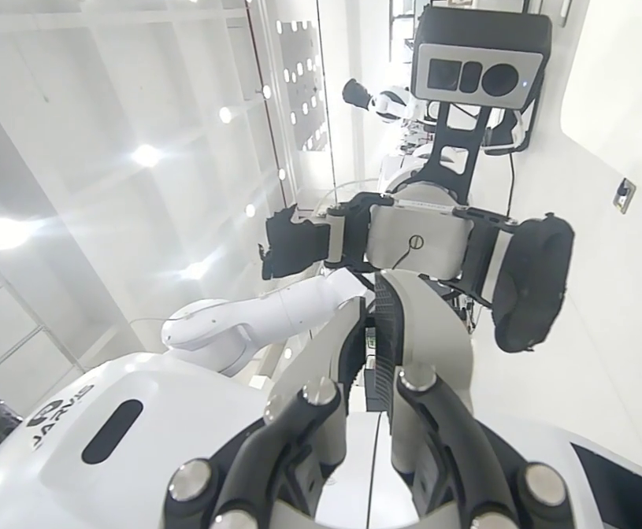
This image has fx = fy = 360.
| farther from lens, the spot at pixel (294, 467) or the spot at pixel (120, 60) | The spot at pixel (120, 60) |
| the spot at pixel (3, 379) observed depth | 4.7 m |
| distance from camera to the spot at pixel (625, 526) | 0.4 m |
| camera depth of the spot at pixel (539, 382) | 2.0 m |
| measured distance the spot at pixel (120, 60) to the spot at pixel (107, 110) | 0.7 m |
| the spot at pixel (85, 150) camera range | 5.1 m |
| distance from the spot at pixel (539, 382) to the spot at pixel (85, 150) | 5.7 m |
| range the spot at pixel (294, 467) to the spot at pixel (3, 379) | 6.1 m |
